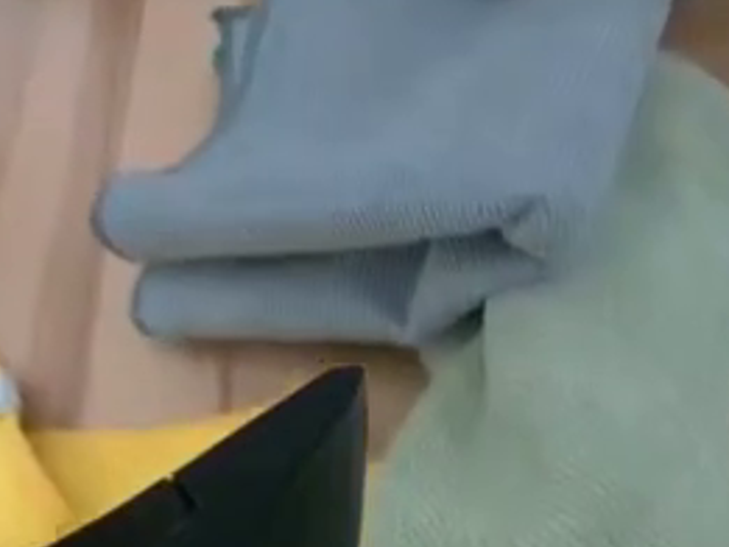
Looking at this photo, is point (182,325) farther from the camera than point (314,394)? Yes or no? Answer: yes
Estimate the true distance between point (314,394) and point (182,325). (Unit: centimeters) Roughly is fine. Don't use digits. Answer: seventeen centimetres
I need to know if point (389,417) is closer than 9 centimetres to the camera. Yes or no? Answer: no
